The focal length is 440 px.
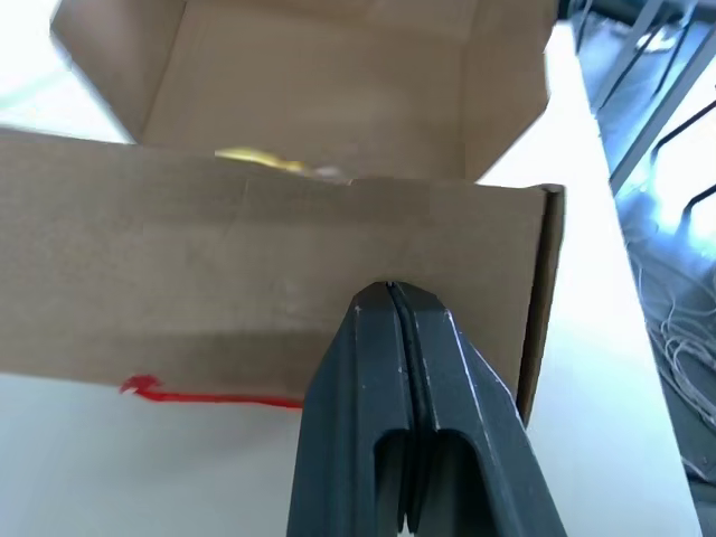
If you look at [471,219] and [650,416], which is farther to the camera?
[650,416]

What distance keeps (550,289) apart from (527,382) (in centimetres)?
2.3

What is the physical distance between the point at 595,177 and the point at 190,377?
1.058 feet

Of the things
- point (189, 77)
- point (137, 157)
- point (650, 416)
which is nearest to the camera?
point (137, 157)

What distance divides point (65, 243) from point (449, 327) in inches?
3.44

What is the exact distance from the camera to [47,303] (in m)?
0.104

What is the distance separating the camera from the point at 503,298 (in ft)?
0.327

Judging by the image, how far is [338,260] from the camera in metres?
0.099

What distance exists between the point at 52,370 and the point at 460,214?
10.6cm

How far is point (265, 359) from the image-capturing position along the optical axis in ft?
0.340

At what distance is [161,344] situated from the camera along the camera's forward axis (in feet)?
0.338

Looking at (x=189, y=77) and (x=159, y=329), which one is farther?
(x=189, y=77)

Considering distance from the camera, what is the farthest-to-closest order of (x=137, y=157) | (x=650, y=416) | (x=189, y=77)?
(x=189, y=77) → (x=650, y=416) → (x=137, y=157)

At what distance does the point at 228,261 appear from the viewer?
3.95 inches

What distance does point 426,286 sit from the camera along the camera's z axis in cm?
9.9

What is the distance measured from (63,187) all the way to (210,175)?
0.034 meters

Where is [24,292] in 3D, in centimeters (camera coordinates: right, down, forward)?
(-8.0, 0.5, 10.4)

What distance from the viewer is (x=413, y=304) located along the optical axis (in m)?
0.080

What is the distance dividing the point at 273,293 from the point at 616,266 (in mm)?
237

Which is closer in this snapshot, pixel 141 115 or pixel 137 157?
pixel 137 157

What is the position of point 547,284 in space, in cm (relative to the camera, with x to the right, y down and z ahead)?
(4.4, 0.3, 10.2)

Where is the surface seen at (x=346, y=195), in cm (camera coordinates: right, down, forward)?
(-0.2, -1.6, 9.6)

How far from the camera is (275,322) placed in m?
0.103
